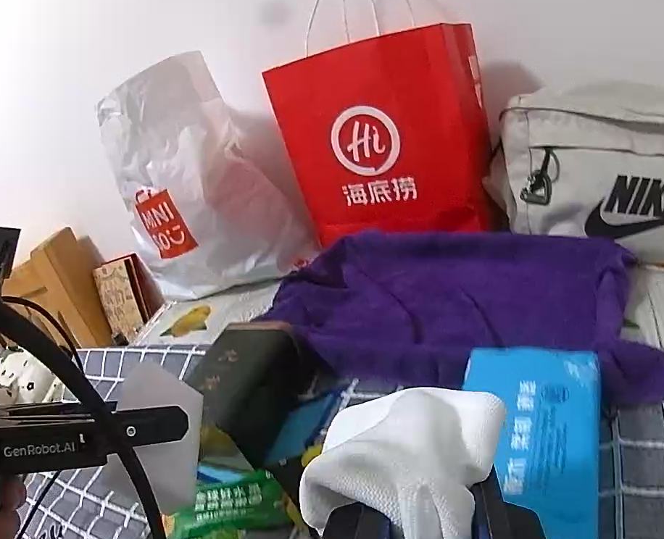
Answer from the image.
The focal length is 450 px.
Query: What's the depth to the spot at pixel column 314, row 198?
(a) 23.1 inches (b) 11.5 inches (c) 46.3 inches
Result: a
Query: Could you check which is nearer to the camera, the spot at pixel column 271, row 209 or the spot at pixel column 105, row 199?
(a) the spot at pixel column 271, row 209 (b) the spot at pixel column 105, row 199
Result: a
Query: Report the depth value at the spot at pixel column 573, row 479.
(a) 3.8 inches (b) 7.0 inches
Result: b
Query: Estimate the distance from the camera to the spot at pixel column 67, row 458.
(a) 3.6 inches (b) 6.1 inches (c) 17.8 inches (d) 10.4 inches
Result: b
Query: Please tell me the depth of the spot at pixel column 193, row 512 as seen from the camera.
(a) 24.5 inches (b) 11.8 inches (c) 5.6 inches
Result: b
